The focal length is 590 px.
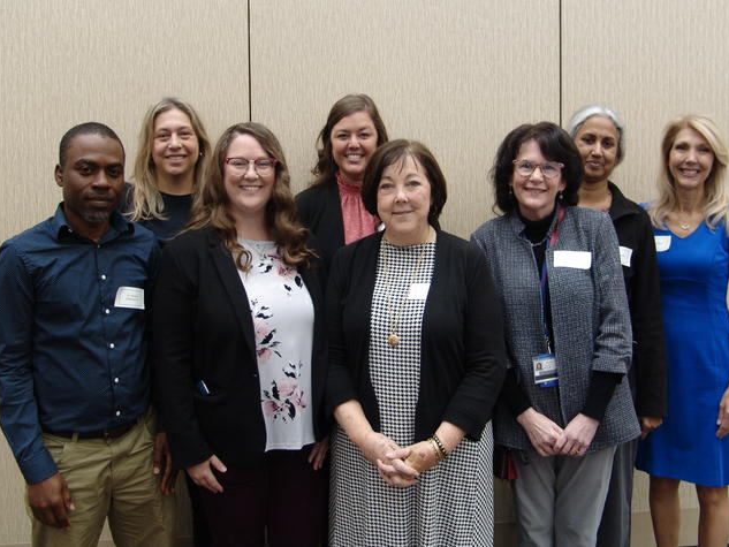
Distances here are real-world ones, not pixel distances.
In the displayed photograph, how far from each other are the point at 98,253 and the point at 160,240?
1.05ft

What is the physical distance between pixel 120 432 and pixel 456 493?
1111mm

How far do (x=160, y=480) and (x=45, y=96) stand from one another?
185 centimetres

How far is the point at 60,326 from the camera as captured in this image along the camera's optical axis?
1.85 metres

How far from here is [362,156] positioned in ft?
7.95

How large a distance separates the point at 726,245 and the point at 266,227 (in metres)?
1.83

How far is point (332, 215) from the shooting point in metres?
2.42

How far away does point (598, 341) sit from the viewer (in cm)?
198

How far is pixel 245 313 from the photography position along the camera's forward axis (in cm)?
185

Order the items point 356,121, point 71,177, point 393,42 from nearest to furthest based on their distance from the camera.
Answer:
point 71,177 → point 356,121 → point 393,42

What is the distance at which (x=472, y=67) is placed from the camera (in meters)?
2.89

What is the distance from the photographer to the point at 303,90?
9.28 feet

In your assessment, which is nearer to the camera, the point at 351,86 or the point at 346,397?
the point at 346,397

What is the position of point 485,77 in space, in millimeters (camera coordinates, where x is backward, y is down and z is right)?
(-2902, -965, 596)

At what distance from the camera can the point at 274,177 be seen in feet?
6.68

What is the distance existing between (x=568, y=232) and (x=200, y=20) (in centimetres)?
195

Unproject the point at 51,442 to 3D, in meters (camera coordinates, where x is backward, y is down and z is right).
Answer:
(-1.88, 0.54, -0.99)

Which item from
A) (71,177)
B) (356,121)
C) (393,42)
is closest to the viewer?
(71,177)

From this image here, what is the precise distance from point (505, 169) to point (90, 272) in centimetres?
145

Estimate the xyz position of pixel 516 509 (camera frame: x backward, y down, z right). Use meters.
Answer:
(-2.17, 0.87, 0.56)

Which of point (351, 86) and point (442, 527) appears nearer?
point (442, 527)

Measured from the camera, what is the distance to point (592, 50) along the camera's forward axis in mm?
2937

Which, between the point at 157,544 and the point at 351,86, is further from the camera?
the point at 351,86
